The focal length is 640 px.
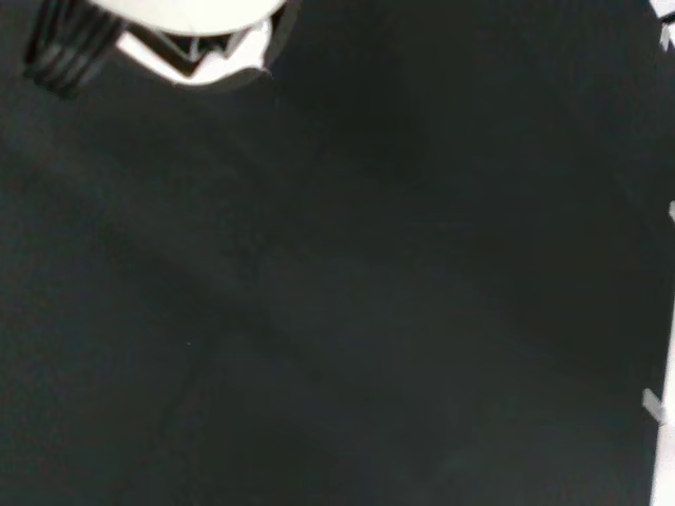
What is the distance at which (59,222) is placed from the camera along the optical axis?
30.4cm

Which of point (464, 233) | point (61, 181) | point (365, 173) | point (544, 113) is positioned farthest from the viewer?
point (544, 113)

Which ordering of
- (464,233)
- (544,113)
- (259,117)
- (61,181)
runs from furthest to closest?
(544,113)
(464,233)
(259,117)
(61,181)

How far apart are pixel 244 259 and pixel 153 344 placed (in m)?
0.071

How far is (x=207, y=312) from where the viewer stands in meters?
0.347

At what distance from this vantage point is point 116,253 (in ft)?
1.047

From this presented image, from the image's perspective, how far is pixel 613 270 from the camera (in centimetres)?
65.6

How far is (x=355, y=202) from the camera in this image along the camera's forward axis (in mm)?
433

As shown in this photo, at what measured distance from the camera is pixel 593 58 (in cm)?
70.2

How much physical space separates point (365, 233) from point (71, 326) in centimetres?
20.1

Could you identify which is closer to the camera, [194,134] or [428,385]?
[194,134]

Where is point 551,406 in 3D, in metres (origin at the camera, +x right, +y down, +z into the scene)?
(0.176, 0.128, 0.543)

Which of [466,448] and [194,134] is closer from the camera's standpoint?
[194,134]

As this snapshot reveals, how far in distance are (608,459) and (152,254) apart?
1.516ft

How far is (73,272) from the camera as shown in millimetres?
304

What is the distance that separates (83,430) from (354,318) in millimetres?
178

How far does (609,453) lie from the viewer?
0.590 m

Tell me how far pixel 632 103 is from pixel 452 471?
51.2cm

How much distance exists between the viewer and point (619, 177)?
2.294 ft

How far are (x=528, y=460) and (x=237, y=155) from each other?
331 mm

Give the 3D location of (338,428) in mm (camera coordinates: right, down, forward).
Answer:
(-1, 106, 392)

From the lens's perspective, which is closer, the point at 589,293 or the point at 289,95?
the point at 289,95

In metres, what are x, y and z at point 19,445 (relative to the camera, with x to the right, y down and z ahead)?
(-0.137, 0.082, 0.278)
